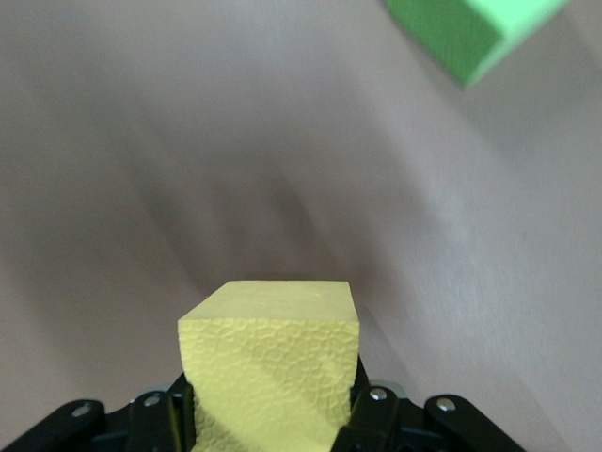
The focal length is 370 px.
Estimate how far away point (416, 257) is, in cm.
19.6
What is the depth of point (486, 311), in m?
0.191
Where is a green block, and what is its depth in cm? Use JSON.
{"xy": [468, 35], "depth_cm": 15.3}
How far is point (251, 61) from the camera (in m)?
0.207
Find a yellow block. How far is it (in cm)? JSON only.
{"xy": [268, 347], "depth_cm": 11.9}
